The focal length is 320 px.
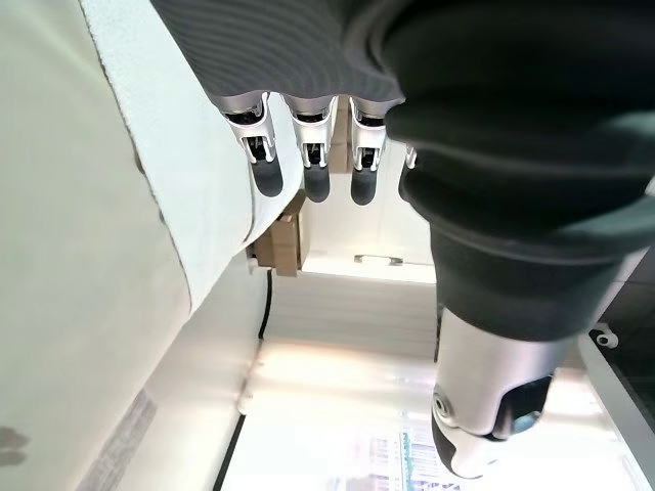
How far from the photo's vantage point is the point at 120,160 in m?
0.41

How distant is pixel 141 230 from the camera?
471mm

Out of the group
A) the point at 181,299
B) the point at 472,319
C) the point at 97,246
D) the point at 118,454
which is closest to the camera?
the point at 472,319

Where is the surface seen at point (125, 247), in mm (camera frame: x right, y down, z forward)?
(-297, -27, 445)

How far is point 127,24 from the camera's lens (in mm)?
391

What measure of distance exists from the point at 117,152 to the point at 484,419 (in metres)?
0.49

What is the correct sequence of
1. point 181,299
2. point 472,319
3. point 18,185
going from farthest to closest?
point 181,299
point 18,185
point 472,319

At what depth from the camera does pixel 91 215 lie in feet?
1.25

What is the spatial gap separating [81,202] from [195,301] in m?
0.34

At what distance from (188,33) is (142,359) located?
0.58 metres

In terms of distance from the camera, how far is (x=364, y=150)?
0.519 ft

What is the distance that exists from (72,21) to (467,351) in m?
0.48

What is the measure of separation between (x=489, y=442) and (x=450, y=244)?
0.170ft

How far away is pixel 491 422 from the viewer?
7.5cm

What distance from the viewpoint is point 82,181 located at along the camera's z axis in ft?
1.19

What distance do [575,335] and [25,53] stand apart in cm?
45.2

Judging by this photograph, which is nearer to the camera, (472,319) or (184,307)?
(472,319)

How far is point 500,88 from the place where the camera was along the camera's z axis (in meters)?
0.04

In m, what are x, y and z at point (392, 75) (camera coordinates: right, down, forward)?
(0.010, -0.036, 0.060)

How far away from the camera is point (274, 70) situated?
7.8 cm

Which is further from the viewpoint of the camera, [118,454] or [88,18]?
[118,454]

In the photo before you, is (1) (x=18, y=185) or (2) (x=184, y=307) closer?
(1) (x=18, y=185)

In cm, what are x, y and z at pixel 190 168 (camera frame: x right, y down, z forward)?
(-26.6, -17.5, 57.4)
